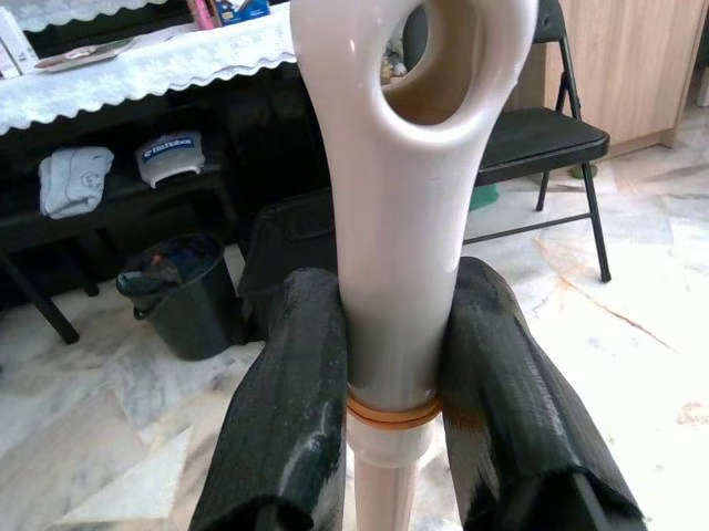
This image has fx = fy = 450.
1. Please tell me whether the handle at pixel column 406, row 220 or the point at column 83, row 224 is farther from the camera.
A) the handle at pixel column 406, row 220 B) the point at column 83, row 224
B)
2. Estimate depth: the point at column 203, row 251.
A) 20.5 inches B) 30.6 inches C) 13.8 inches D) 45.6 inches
D)
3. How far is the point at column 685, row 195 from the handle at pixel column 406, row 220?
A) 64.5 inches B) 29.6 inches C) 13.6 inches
A)
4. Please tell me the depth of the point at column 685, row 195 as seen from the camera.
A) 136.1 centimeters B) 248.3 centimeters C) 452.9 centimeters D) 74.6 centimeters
A)
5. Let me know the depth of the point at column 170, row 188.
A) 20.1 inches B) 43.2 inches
B)
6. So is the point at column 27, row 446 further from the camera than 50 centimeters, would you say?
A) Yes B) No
A)
